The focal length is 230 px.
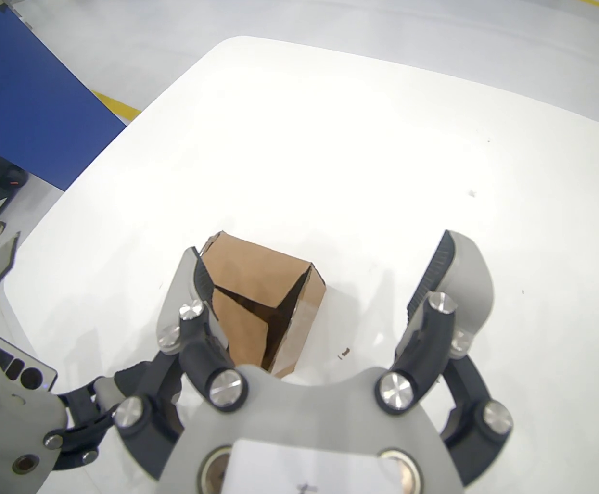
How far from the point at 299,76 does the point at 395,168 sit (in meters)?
0.222

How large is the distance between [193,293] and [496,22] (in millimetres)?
2234

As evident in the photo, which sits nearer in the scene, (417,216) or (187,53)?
(417,216)

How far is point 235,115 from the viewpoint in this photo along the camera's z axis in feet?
1.114

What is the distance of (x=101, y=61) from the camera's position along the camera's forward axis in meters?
1.949

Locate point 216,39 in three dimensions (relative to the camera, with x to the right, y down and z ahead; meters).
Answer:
(-0.645, -1.630, 1.685)

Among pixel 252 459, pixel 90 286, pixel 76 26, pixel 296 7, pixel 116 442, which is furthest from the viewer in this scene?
pixel 76 26

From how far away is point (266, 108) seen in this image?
33.2 centimetres

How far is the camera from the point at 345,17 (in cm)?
149.6

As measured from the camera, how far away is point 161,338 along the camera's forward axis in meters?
0.079

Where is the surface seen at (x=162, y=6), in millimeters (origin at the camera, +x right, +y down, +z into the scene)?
(-1462, -2554, 2179)

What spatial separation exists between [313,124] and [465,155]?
0.611 ft

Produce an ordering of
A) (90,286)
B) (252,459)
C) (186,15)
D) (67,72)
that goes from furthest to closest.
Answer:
(186,15)
(67,72)
(90,286)
(252,459)

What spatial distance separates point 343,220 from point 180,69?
210.5 centimetres

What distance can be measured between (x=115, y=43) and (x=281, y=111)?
10.014 ft

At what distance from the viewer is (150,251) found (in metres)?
0.282

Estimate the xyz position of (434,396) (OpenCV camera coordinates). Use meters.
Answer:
(0.107, 0.117, 0.180)

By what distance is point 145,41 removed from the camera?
1919 mm

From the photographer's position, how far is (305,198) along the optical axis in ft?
0.871

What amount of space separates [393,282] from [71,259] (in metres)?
0.406

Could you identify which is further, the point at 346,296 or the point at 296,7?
the point at 296,7

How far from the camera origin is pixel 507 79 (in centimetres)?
106.2

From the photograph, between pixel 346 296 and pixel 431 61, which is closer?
pixel 346 296
